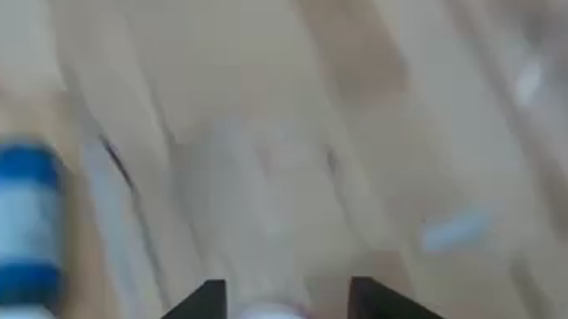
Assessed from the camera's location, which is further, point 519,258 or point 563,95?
point 563,95

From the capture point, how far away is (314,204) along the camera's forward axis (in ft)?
0.867

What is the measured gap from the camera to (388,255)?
254 millimetres

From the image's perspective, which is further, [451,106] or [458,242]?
[451,106]

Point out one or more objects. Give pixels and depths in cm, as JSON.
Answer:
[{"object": "blue bottle", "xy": [23, 243], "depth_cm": 22.5}]

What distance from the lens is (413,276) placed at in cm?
25.0

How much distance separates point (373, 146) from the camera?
275mm

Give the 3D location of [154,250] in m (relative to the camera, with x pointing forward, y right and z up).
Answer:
(0.257, -0.064, -0.045)

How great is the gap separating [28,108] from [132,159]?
70mm

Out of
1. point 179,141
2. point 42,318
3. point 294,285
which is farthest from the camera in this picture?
point 179,141

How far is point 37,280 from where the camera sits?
224 mm

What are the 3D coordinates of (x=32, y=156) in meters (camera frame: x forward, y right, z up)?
(0.244, -0.119, 0.002)

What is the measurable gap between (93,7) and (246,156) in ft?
0.435

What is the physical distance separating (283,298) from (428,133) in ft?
0.362

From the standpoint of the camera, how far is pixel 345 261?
0.253 meters

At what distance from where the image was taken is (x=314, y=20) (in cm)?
30.4

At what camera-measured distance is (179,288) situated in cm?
25.0

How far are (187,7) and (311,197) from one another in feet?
0.438
